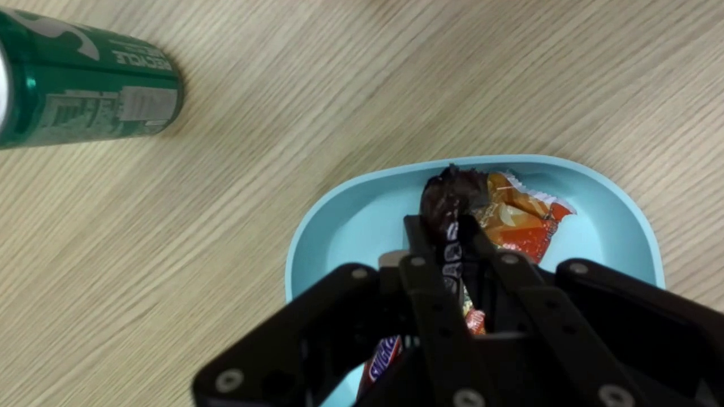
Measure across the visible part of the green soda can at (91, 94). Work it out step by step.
True size ≈ 5.1 cm
Edge pixels: (91, 27), (91, 140)
Size in pixels = 140 - 27 = 113 px
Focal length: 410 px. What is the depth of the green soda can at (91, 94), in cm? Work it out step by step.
Depth = focal length · true size / size in pixels = 410 · 5.1 / 113 = 18.5 cm
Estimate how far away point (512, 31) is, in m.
0.210
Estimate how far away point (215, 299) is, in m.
0.270
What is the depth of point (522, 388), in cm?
8.0
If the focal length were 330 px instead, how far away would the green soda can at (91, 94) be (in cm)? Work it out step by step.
Depth = focal length · true size / size in pixels = 330 · 5.1 / 113 = 14.9 cm
